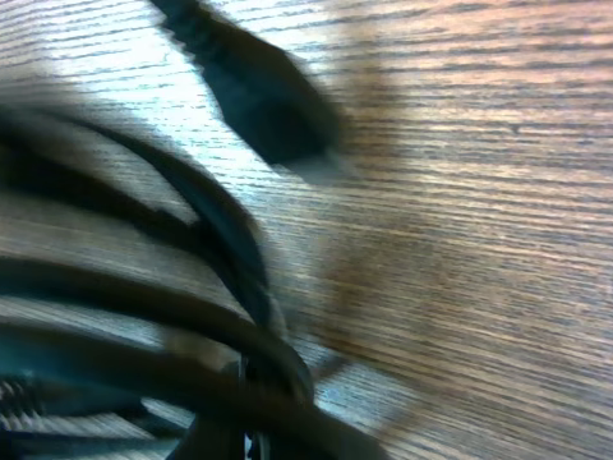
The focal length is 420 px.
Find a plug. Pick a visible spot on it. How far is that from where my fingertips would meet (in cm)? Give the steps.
Where the fingertips would meet: at (251, 381), depth ≈ 9.5 cm
Plug: at (277, 113), depth ≈ 10.5 cm
Forward = object depth - fingertip depth = 10.5 - 9.5 = 1.0 cm
Right of the fingertips ≈ 0.7 cm
Down from the fingertips ≈ -6.4 cm
Distance = sqrt(forward^2 + right^2 + down^2) = sqrt(1.0^2 + 0.7^2 + (-6.4)^2) = 6.5 cm
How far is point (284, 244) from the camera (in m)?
0.110
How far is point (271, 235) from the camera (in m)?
0.111
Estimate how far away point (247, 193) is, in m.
0.114
